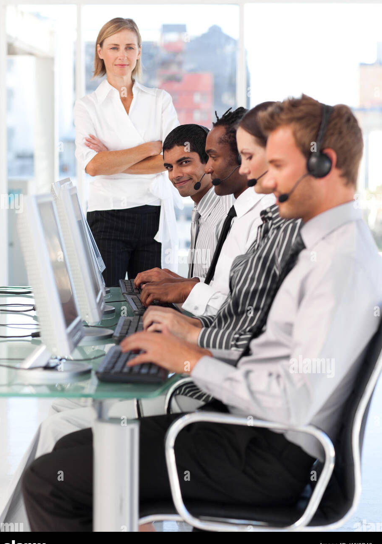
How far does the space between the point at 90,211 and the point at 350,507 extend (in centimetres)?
262

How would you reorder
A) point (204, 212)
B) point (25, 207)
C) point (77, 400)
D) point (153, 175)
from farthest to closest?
1. point (153, 175)
2. point (204, 212)
3. point (77, 400)
4. point (25, 207)

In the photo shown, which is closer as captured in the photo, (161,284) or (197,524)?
(197,524)

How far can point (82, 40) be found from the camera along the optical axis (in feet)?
19.7

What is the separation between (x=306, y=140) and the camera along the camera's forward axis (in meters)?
1.53

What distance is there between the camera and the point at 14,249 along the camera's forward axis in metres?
6.29

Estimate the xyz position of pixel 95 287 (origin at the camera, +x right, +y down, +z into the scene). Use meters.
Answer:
(-0.30, 0.05, 2.08)

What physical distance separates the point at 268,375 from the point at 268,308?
1.02ft

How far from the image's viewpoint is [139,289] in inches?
111

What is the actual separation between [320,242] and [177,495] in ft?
2.12

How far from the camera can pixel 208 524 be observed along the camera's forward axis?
152cm

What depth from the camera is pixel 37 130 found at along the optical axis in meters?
6.23

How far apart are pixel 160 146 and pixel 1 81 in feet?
9.63

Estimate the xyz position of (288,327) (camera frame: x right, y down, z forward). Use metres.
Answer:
(0.22, 0.12, 1.53)

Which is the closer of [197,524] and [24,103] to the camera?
[197,524]

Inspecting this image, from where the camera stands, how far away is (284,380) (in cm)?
139

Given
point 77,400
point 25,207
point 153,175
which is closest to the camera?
point 25,207

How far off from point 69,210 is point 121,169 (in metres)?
1.89

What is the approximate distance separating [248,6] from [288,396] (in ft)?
17.1

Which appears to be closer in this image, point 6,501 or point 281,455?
point 281,455

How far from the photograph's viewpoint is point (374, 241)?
154cm

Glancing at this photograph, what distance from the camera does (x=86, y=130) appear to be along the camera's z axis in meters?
3.82

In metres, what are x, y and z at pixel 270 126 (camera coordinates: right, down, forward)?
(0.19, -0.34, 1.59)
